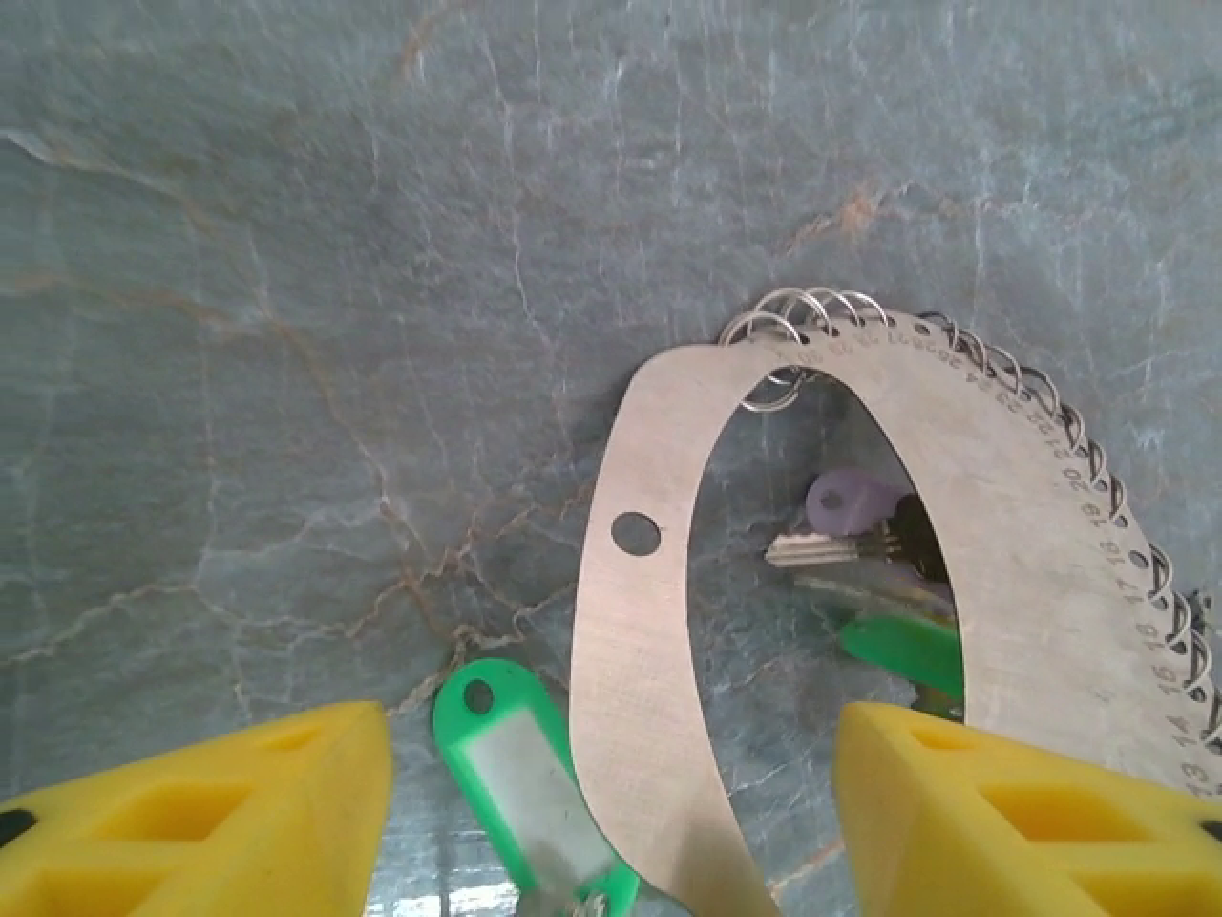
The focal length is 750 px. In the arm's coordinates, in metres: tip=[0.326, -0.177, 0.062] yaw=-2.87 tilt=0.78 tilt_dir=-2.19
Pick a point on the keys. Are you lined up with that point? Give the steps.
Keys: pixel (850, 545)
Spot straight below the gripper: (439, 657)
Gap right in the picture: about 0.107 m
Gap up in the picture: about 0.013 m
Picture right, in the arm's axes = (cos(yaw), sin(yaw)) = (cos(-2.87), sin(-2.87)) = (-0.963, -0.268)
Picture up, in the arm's axes = (-sin(yaw), cos(yaw)) = (0.268, -0.963)
Move = gap right * picture right + gap up * picture up = 0.107 * (-0.963, -0.268) + 0.013 * (0.268, -0.963) = (-0.100, -0.041) m
New position = tip + move = (0.326, -0.177) + (-0.100, -0.041) = (0.226, -0.218) m
Length of the move = sqrt((-0.100)^2 + (-0.041)^2) = 0.108 m
Lined up (within 0.02 m)? 0.108 >= 0.02, so no
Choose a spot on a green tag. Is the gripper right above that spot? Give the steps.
Green tag: pixel (512, 755)
Spot straight below the gripper: (439, 657)
Gap right in the picture: about 0.008 m
Gap up in the picture: about -0.016 m
Picture right, in the arm's axes = (cos(yaw), sin(yaw)) = (cos(-2.87), sin(-2.87)) = (-0.963, -0.268)
Picture up, in the arm's axes = (-sin(yaw), cos(yaw)) = (0.268, -0.963)
Move = gap right * picture right + gap up * picture up = 0.008 * (-0.963, -0.268) + (-0.016) * (0.268, -0.963) = (-0.012, 0.013) m
New position = tip + move = (0.326, -0.177) + (-0.012, 0.013) = (0.314, -0.164) m
Length of the move = sqrt((-0.012)^2 + 0.013^2) = 0.018 m
Lined up (within 0.02 m)? 0.018 < 0.02, so yes
